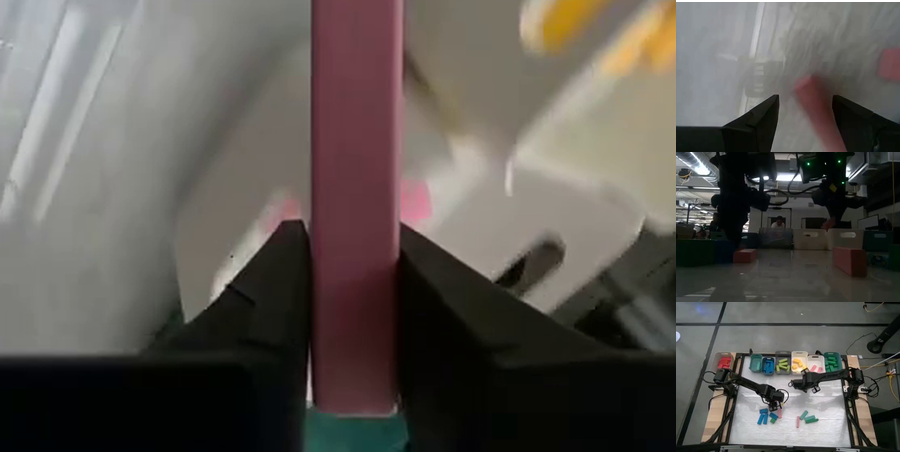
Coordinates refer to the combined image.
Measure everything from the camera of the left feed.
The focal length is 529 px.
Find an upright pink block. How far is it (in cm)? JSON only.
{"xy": [358, 177], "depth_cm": 8.3}
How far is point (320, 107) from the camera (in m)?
0.083
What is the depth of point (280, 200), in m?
0.204
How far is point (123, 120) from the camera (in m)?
0.197
